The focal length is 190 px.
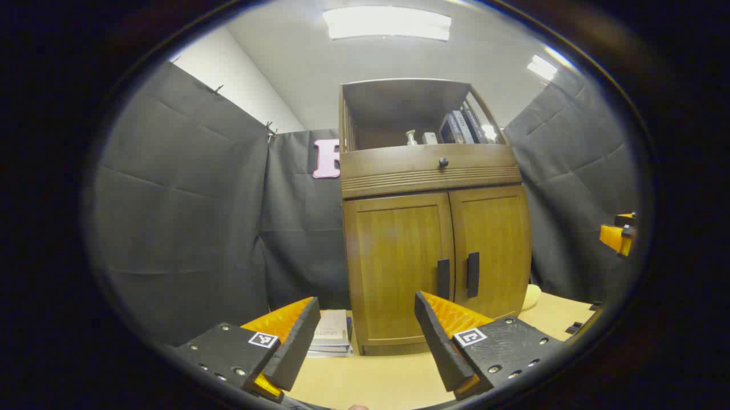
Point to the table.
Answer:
[388,381]

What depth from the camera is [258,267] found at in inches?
34.84

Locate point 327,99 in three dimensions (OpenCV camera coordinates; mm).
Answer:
(-514, -1740, 2123)

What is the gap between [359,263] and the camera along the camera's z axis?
18.11 inches

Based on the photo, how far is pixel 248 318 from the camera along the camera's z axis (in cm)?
66.0

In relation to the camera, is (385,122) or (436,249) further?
(385,122)

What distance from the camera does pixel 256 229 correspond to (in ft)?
3.180

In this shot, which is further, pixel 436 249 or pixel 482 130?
pixel 482 130

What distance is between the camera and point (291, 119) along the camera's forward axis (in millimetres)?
2137

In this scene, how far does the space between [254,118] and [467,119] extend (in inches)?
57.28

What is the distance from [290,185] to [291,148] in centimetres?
37.3

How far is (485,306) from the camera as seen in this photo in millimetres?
380

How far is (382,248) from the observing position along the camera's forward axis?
45.9cm

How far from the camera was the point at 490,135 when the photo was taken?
0.563 metres

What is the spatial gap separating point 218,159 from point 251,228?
500mm

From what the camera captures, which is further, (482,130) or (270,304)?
(270,304)

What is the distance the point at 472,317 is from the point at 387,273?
1.246 feet

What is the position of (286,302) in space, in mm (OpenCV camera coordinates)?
(-482, 674, 920)

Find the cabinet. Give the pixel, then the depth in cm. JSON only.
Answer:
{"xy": [433, 228], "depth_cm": 45.4}
